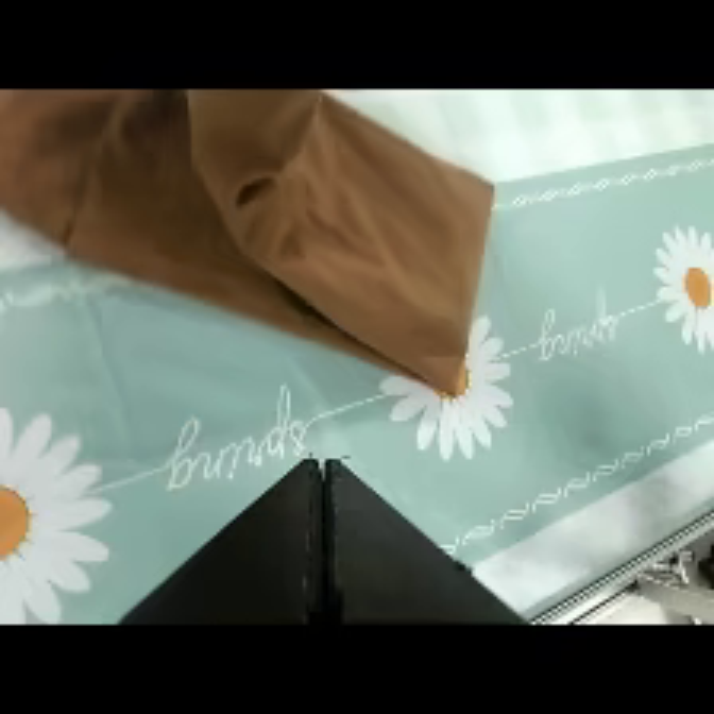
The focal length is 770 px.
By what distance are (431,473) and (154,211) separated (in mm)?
250

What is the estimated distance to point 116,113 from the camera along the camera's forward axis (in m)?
0.458

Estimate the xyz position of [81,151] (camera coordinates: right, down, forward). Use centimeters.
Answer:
(-14.6, -12.7, 44.5)

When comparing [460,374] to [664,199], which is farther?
[664,199]

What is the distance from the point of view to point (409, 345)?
518 mm

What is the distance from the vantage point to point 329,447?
0.488 metres

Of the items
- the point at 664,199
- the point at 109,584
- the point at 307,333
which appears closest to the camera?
the point at 109,584

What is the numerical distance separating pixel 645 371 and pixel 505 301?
0.162 m

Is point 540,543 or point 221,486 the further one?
point 540,543

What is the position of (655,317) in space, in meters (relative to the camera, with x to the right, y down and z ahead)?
(0.286, -0.046, 0.678)

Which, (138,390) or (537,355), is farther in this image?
(537,355)

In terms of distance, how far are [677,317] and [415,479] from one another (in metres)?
0.336

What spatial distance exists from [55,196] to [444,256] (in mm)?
258

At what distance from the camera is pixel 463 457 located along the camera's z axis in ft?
1.775

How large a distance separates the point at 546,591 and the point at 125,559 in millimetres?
311

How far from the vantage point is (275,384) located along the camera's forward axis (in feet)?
1.569

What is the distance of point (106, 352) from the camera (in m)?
0.430

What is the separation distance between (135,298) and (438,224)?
220mm

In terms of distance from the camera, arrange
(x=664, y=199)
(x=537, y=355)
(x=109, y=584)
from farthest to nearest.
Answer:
(x=664, y=199) → (x=537, y=355) → (x=109, y=584)

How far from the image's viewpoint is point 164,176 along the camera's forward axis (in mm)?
464

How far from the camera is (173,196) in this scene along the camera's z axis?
466 mm

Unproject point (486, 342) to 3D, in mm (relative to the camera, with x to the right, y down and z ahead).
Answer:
(115, -20, 572)

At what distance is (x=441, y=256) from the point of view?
21.12 inches
